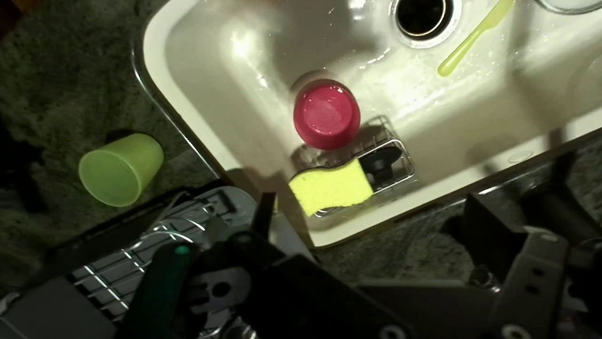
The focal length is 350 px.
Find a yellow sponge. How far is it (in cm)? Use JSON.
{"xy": [327, 187], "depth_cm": 53.7}
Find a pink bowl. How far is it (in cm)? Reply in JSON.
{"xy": [327, 109], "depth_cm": 64.2}
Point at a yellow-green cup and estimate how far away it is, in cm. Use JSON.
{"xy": [120, 166], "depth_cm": 41.8}
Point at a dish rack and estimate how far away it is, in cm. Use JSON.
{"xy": [107, 278], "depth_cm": 55.6}
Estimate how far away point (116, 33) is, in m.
0.416
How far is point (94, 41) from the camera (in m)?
0.424
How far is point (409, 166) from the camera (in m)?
0.542
